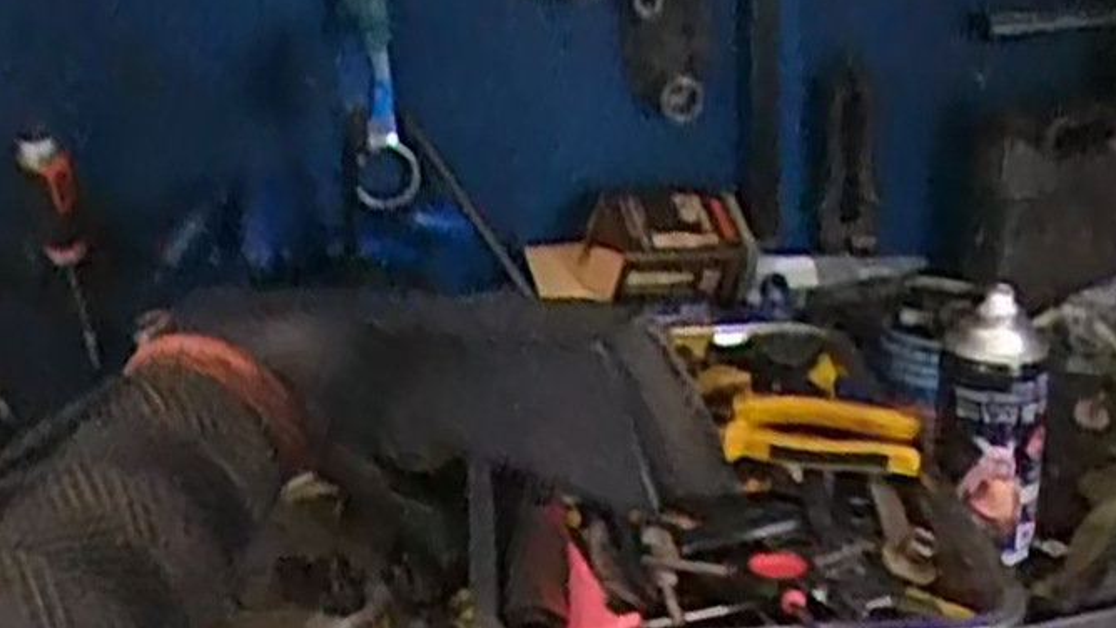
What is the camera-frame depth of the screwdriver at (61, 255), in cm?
96.0
